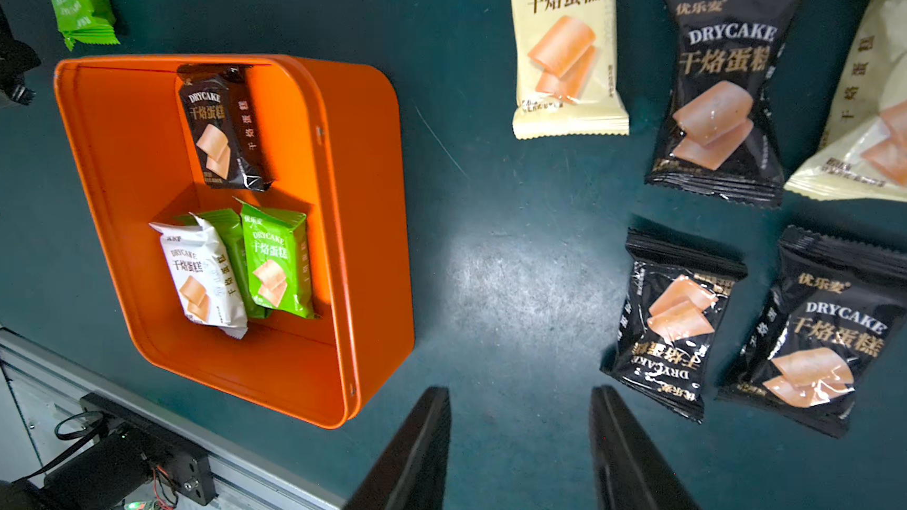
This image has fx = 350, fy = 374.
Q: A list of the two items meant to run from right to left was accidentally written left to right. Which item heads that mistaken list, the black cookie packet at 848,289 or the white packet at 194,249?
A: The white packet
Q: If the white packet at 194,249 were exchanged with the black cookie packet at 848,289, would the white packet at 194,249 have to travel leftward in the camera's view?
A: No
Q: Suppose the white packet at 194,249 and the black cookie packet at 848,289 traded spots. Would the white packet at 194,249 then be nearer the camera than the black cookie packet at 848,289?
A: Yes
